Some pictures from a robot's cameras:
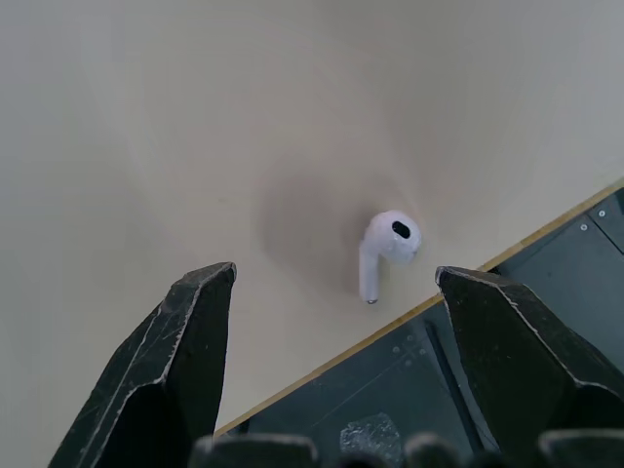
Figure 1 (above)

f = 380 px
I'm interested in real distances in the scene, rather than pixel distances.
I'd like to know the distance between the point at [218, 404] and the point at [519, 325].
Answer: 2.5 inches
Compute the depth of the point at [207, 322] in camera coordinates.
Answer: 3.0 inches
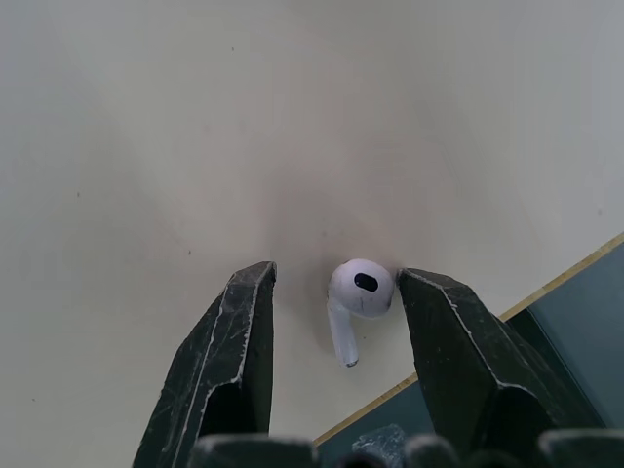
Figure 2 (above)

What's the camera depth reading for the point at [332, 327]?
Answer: 4.0 inches
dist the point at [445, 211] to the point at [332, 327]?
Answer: 1.8 inches
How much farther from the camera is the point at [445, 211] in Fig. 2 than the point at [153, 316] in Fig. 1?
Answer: 1.4 inches
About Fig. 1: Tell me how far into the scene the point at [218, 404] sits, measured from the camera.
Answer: 3.2 inches
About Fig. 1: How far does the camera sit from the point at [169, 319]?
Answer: 2.7 inches
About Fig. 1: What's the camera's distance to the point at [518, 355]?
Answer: 2.7 inches
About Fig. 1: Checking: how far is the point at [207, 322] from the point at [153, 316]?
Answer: 0.4 inches
